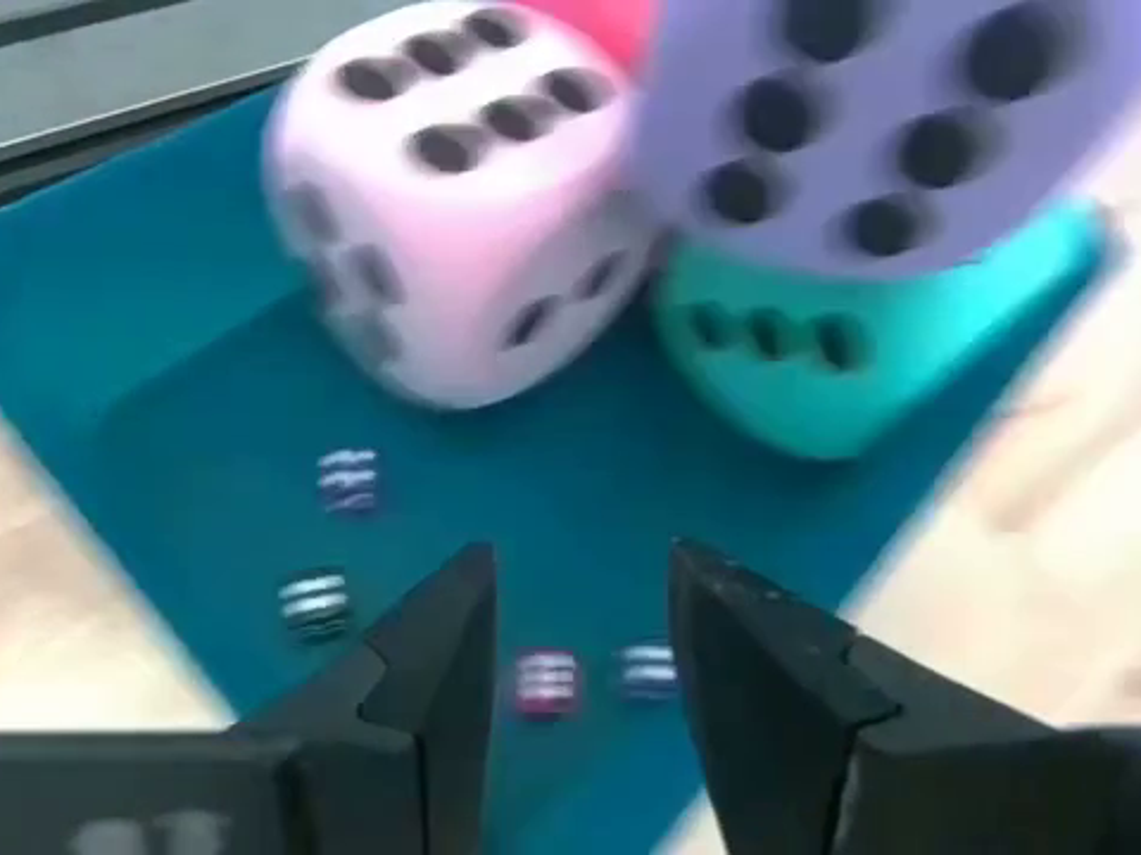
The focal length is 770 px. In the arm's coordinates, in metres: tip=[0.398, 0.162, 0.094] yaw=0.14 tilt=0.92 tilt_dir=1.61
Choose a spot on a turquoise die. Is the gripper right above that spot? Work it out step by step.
Turquoise die: at (849, 336)
Going straight down, the gripper lands at: (510, 722)
Error right in the picture ≈ 0.076 m
Error up in the picture ≈ 0.079 m
Picture right, in the arm's axes = (cos(yaw), sin(yaw)) = (cos(0.14), sin(0.14)) = (0.990, 0.140)
Picture up, in the arm's axes = (-sin(yaw), cos(yaw)) = (-0.140, 0.990)
Move = error right × picture right + error up × picture up = 0.076 × (0.990, 0.140) + 0.079 × (-0.140, 0.990) = (0.064, 0.089) m
Target = tip + move = (0.398, 0.162) + (0.064, 0.089) = (0.462, 0.251) m
Distance to move = √(0.064² + 0.089²) = 0.110 m
Lined up (within 0.02 m)? 0.110 ≥ 0.02, so no
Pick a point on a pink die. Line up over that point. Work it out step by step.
Pink die: at (448, 226)
Going straight down, the gripper lands at: (510, 722)
Error right in the picture ≈ -0.023 m
Error up in the picture ≈ 0.086 m
Picture right, in the arm's axes = (cos(yaw), sin(yaw)) = (cos(0.14), sin(0.14)) = (0.990, 0.140)
Picture up, in the arm's axes = (-sin(yaw), cos(yaw)) = (-0.140, 0.990)
Move = error right × picture right + error up × picture up = -0.023 × (0.990, 0.140) + 0.086 × (-0.140, 0.990) = (-0.035, 0.082) m
Target = tip + move = (0.398, 0.162) + (-0.035, 0.082) = (0.363, 0.244) m
Distance to move = √((-0.035)² + 0.082²) = 0.089 m
Lined up before moving (within 0.02 m)? 0.089 ≥ 0.02, so no
